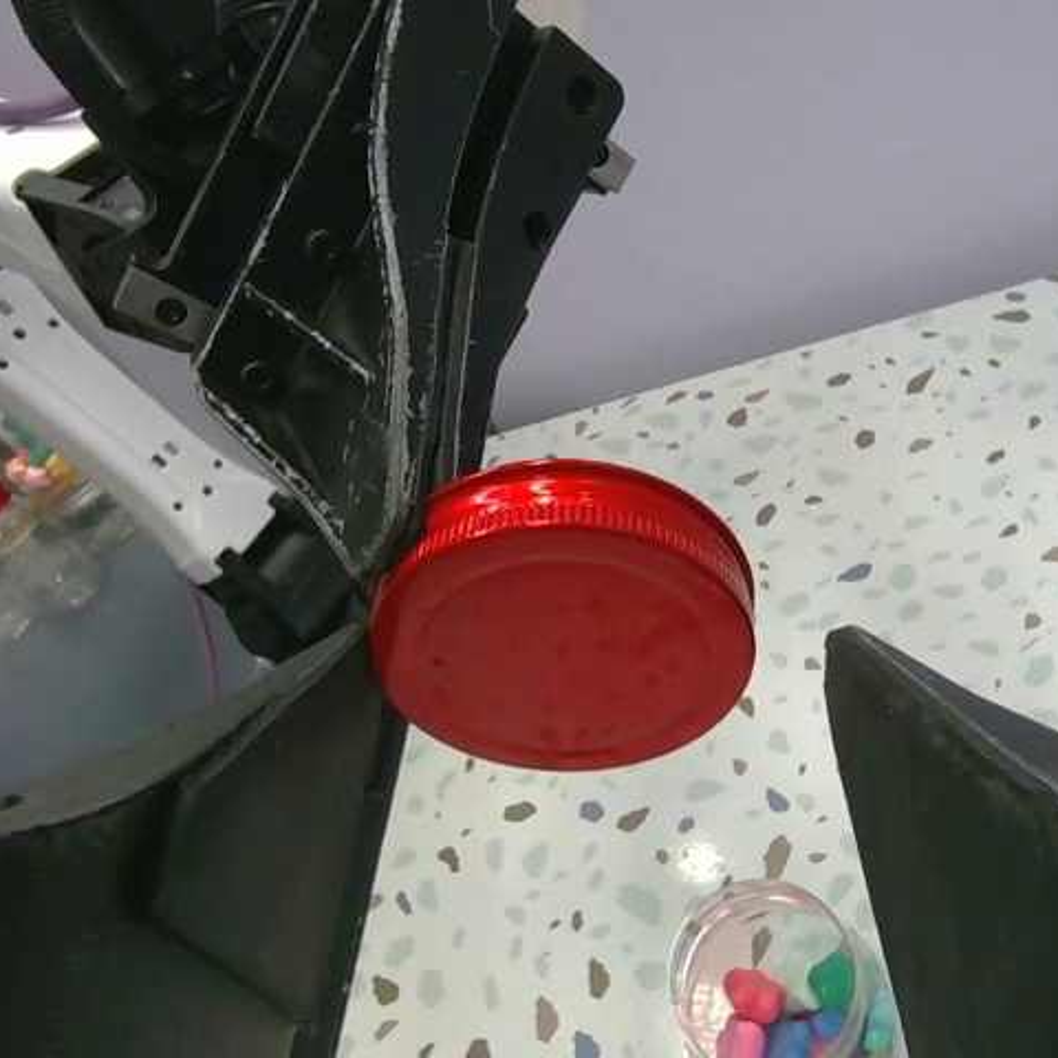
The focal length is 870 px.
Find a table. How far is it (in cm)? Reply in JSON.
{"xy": [1034, 486], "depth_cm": 52.7}
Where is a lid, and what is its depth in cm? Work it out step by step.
Pixel: (560, 613)
Edge pixels: (373, 614), (754, 614)
Size in pixels = 754 - 373 = 381 px
True size ≈ 5.9 cm
Distance = focal length × true size / size in pixels = 870 × 5.9 / 381 = 13.5 cm
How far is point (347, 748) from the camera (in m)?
0.120
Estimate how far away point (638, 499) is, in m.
0.125
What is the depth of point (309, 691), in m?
0.110
